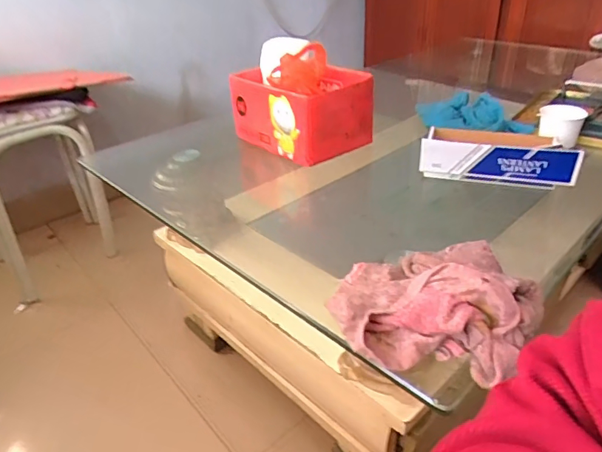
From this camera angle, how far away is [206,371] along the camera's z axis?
3.232ft

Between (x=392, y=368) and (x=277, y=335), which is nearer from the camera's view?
(x=392, y=368)

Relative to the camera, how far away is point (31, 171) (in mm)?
1492

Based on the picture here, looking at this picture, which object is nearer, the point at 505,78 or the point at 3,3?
the point at 3,3

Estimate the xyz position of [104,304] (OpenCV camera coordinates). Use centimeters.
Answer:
(-49.3, 19.8, 117.6)

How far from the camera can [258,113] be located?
0.835 meters

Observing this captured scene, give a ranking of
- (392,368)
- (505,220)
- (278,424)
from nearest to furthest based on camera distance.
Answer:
1. (392,368)
2. (278,424)
3. (505,220)

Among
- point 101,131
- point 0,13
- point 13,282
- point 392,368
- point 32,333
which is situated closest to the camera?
point 392,368

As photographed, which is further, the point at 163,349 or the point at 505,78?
the point at 505,78

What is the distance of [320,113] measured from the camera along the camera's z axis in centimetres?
70.9

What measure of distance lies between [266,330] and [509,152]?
0.453 metres

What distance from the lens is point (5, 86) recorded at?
1.043 m

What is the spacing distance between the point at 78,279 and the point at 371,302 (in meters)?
1.024

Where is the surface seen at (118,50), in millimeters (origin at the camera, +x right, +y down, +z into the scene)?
(-558, -537, 1427)

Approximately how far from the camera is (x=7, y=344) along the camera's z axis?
1.073 metres

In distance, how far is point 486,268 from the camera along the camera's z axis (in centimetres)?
46.2

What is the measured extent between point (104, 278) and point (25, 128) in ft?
1.407

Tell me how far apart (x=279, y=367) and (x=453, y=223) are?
1.571ft

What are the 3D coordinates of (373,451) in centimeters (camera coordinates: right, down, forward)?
(10.5, 32.5, 66.7)

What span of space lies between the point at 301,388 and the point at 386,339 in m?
0.357

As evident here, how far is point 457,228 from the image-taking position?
997 mm

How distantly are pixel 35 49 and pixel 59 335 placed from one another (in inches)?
35.78

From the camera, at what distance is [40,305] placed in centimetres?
117.7
